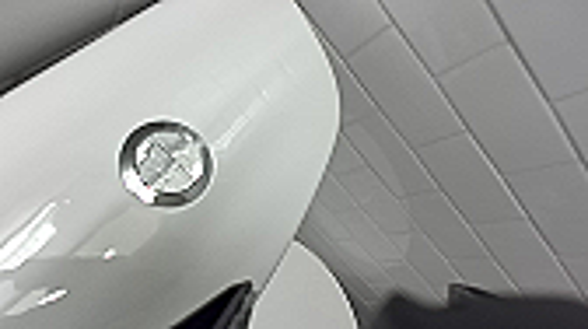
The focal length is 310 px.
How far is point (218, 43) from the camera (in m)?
0.25
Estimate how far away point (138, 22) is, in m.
0.22
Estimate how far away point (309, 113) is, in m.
0.29
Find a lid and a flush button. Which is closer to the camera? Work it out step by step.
Lid: at (302, 292), depth: about 70.0 cm
Flush button: at (166, 162), depth: about 20.5 cm
Depths: 20.5 < 70.0
Closer: flush button
